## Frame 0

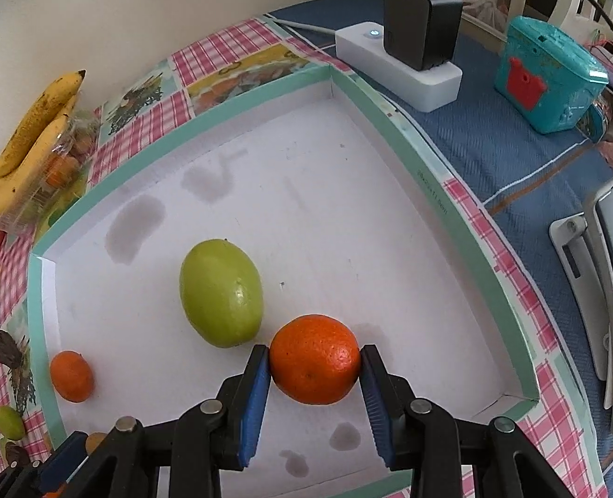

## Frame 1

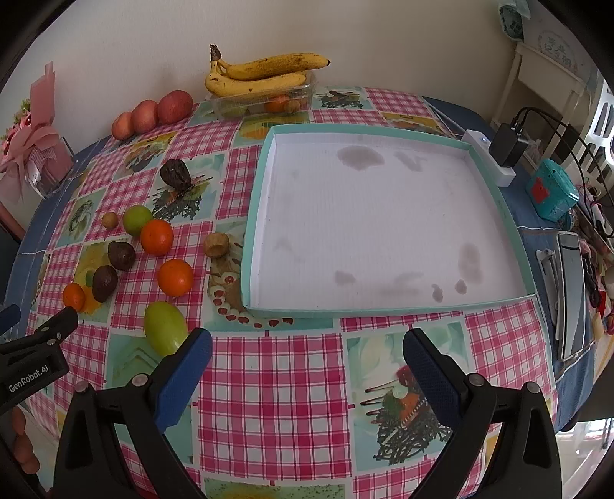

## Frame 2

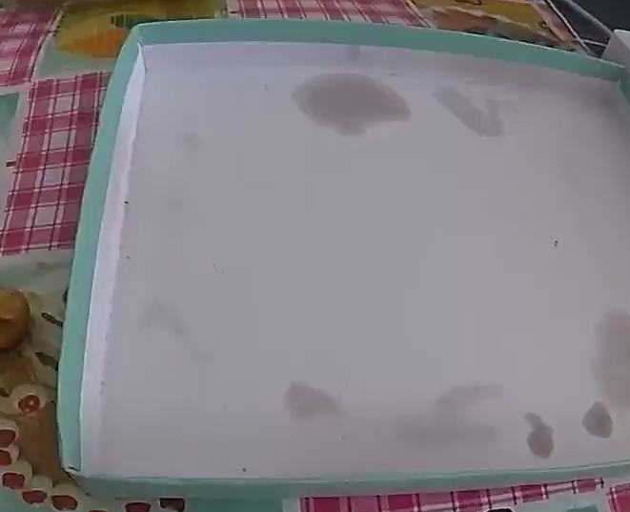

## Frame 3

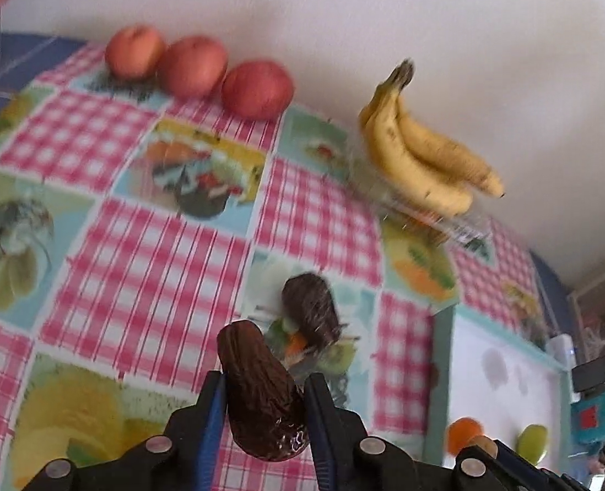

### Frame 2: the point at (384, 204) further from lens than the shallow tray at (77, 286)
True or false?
true

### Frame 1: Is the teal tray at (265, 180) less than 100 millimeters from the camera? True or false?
false

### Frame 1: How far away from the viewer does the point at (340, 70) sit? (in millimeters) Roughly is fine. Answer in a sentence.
The point at (340, 70) has a depth from the camera of 371 millimeters.

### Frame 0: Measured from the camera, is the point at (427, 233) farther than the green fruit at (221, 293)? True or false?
true

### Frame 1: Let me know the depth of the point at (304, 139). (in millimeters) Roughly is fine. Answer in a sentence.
From the look of it, the point at (304, 139) is 275 millimeters from the camera.

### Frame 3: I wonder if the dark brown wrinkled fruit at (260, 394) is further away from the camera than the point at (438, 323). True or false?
false

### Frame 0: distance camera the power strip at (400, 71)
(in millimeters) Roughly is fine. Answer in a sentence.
The power strip at (400, 71) appears at a camera distance of 175 millimeters.

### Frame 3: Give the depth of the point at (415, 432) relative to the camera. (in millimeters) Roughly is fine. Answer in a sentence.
The estimated depth of the point at (415, 432) from the camera is 239 millimeters.

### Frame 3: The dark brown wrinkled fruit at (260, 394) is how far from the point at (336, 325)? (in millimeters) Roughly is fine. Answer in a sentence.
The distance from the point at (336, 325) to the dark brown wrinkled fruit at (260, 394) is 137 millimeters.

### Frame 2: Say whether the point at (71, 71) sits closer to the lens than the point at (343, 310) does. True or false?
false

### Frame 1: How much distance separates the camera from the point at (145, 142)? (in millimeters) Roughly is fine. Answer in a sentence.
The distance between the lens and the point at (145, 142) is 342 millimeters.

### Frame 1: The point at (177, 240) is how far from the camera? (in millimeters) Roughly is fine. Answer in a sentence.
The point at (177, 240) has a depth from the camera of 231 millimeters.

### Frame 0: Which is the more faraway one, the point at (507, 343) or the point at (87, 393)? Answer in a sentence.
Of the point at (507, 343) and the point at (87, 393), the one with the larger depth is the point at (87, 393).

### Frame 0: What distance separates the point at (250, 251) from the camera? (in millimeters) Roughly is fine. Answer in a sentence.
Relative to the camera, the point at (250, 251) sits at a depth of 157 millimeters.

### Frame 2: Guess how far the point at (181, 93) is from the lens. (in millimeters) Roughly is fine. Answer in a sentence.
The point at (181, 93) lies at roughly 290 millimeters from the camera.

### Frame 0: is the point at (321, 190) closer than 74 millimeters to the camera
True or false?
false

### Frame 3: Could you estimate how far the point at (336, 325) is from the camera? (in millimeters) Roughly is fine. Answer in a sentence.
The estimated depth of the point at (336, 325) from the camera is 239 millimeters.

